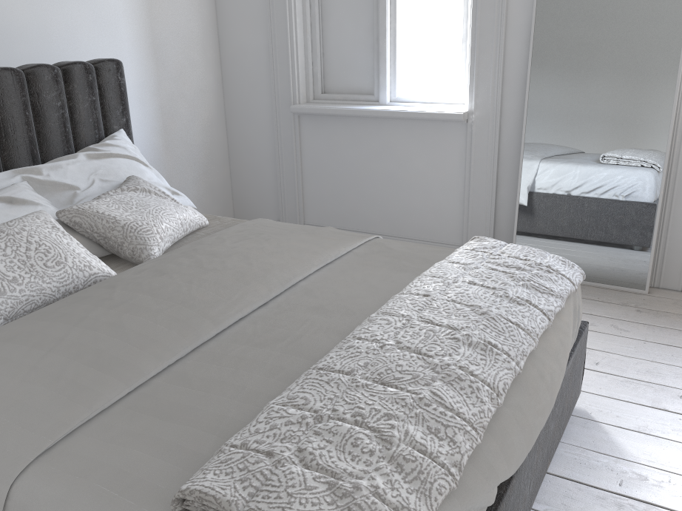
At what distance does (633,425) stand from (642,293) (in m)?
1.19

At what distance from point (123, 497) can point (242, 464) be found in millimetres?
218

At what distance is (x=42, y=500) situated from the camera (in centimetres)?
114

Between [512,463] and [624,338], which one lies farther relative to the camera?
[624,338]

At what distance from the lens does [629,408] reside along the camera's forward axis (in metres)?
2.27

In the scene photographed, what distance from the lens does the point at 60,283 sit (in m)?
1.90

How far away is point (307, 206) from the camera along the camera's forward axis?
165 inches

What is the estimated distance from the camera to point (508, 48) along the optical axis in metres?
3.29

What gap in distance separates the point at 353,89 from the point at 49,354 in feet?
9.32

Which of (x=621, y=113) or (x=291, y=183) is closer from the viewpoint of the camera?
(x=621, y=113)

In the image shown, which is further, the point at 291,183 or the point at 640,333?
the point at 291,183

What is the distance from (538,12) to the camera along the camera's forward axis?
10.3ft

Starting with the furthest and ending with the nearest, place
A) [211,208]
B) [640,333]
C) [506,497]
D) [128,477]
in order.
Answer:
[211,208] > [640,333] > [506,497] > [128,477]

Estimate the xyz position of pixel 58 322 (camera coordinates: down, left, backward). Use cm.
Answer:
(17, 71, -164)

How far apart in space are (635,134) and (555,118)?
0.37 meters

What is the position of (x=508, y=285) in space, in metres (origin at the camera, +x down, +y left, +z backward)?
(0.08, -0.46, -1.79)

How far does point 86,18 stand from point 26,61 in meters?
0.42

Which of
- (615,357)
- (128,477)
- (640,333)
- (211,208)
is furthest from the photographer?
(211,208)

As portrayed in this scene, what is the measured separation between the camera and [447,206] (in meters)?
3.72

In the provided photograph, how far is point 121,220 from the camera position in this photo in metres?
2.22

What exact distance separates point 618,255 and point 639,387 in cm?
99

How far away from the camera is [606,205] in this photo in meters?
3.19

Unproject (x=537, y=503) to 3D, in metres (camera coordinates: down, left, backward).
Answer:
(0.70, -0.55, -1.84)
